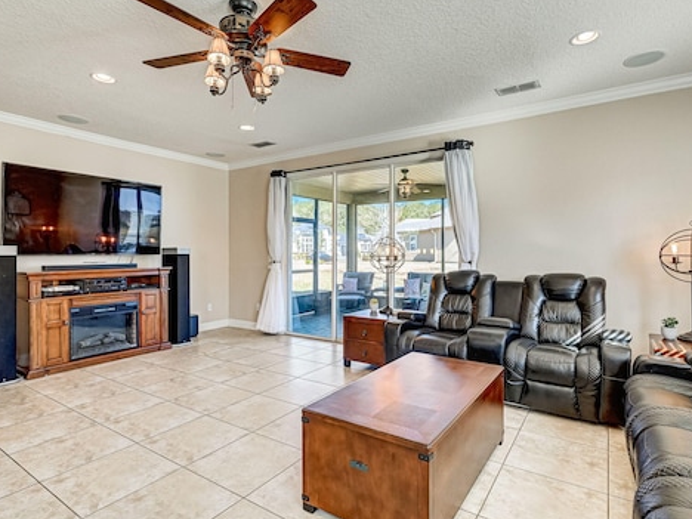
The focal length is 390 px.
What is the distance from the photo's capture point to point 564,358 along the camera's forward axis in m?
3.06

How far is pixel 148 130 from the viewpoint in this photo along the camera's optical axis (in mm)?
5035

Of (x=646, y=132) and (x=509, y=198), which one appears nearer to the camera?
(x=646, y=132)

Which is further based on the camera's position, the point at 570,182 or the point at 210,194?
the point at 210,194

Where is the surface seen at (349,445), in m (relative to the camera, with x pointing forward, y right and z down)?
(1.86, 0.02, 0.86)

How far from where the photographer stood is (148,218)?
18.4 feet

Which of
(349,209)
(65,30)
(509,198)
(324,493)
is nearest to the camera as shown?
(324,493)

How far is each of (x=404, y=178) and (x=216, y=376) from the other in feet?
10.7

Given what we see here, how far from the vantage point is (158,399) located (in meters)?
3.61

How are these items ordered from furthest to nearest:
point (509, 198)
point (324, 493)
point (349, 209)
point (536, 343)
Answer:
point (349, 209) → point (509, 198) → point (536, 343) → point (324, 493)

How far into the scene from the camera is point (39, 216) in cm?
457

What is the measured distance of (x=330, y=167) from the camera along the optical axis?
224 inches

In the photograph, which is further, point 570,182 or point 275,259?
point 275,259

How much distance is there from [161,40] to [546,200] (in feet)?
12.4

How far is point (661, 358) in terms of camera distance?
2.62 m

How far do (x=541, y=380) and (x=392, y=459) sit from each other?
1951 millimetres

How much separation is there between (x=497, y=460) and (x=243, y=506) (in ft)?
5.11

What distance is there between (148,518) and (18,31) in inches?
127

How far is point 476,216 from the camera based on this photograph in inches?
174

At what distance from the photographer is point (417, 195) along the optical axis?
16.7ft

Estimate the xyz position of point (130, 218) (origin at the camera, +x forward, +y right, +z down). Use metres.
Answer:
(5.40, -2.89, -0.57)

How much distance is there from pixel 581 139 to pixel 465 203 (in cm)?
130

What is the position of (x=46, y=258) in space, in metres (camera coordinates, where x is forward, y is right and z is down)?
(4.86, -3.59, -0.03)
